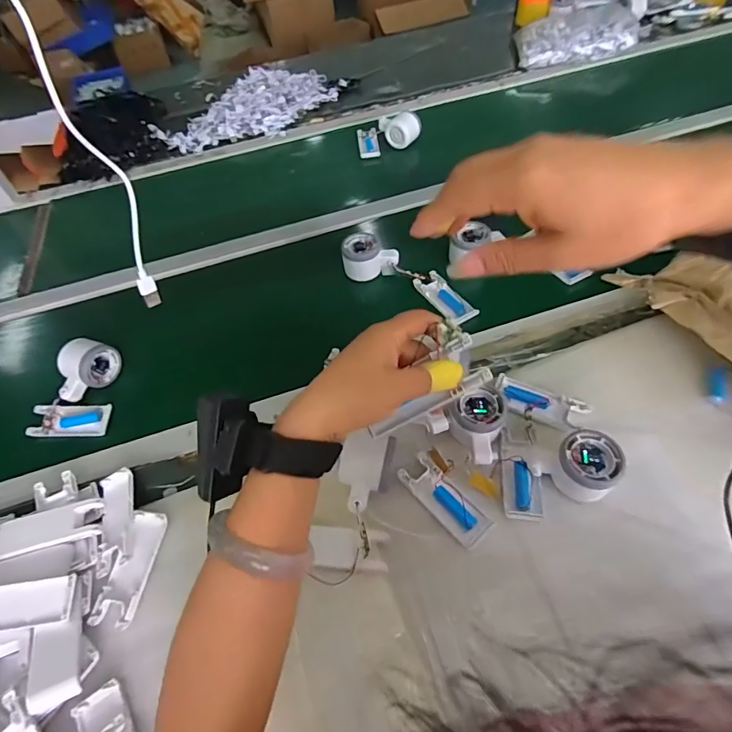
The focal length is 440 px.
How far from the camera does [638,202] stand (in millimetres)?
209

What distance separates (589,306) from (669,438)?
18.7cm

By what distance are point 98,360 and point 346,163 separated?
61.6 centimetres

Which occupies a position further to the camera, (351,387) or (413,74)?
(413,74)

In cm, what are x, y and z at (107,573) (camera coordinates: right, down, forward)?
(-26.0, 20.7, 44.5)

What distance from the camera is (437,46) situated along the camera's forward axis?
3.949 ft

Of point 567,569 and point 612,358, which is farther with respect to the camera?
point 612,358

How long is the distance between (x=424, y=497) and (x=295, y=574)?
0.679 ft

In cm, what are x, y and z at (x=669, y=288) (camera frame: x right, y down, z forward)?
(33.2, -8.6, 49.2)

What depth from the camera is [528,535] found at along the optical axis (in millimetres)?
447

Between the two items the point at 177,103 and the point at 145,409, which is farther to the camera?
the point at 177,103

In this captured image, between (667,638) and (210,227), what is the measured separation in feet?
2.763

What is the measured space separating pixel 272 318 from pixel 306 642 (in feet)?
1.914

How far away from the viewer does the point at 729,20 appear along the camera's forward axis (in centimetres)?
112.5

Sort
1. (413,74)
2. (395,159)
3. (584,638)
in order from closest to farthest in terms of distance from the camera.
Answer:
(584,638), (395,159), (413,74)

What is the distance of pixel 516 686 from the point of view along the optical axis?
380mm

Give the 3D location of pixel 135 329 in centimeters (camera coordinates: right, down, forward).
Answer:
(-38.7, -6.3, 72.9)

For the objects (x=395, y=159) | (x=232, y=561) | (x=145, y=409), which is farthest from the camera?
(x=395, y=159)

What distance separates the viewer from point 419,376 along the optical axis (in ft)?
1.013

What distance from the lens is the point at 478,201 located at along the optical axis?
239 mm

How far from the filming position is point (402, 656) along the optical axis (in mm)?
396

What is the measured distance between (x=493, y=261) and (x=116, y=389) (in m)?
0.667

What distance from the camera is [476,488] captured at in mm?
471
